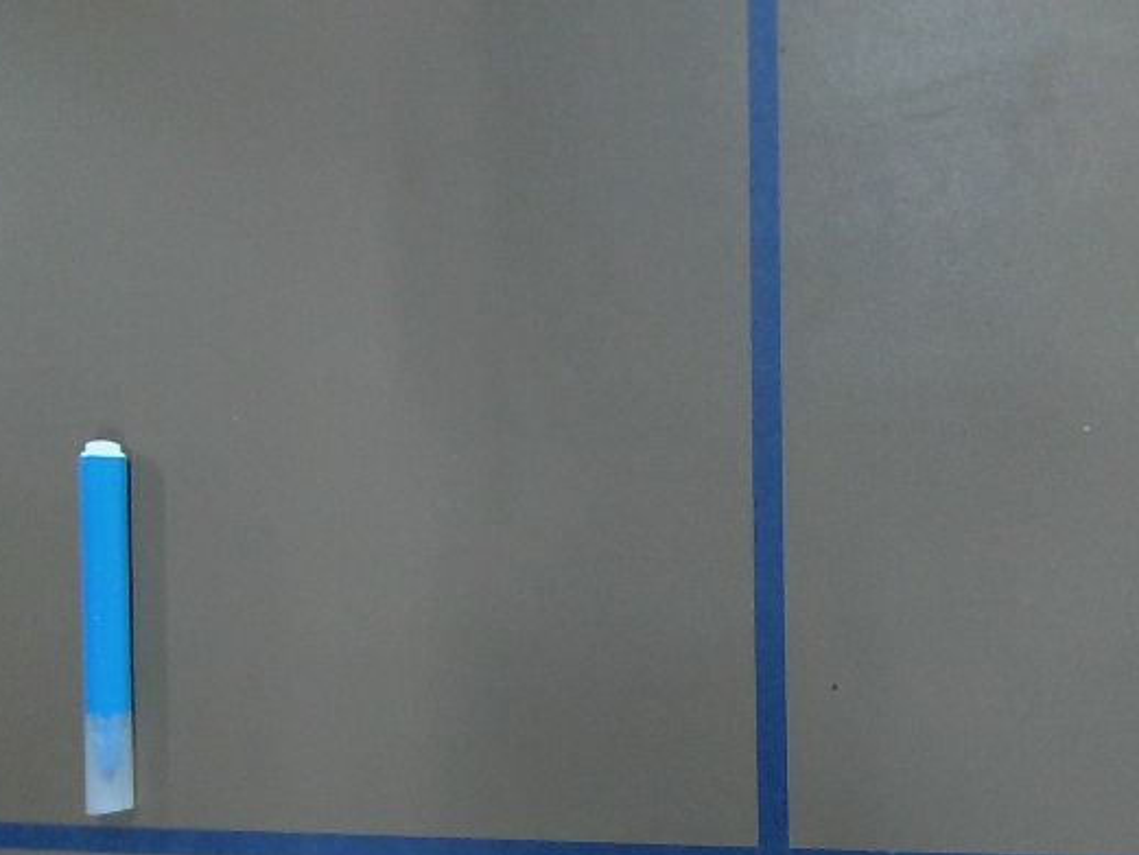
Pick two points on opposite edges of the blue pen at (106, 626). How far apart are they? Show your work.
Real size ≈ 13.6 cm
Endpoints: (103, 440), (111, 814)
Size in pixels = sqrt((111 - 103)^2 + (814 - 440)^2) = 374 px
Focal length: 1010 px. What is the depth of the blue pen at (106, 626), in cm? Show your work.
Distance = focal length * real size / size in pixels = 1010 * 13.6 / 374 = 36.7 cm
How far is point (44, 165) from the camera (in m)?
0.389
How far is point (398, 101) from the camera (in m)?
0.366
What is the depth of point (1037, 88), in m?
0.330
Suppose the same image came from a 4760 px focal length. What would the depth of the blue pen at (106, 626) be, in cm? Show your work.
Distance = focal length * real size / size in pixels = 4760 * 13.6 / 374 = 173.1 cm
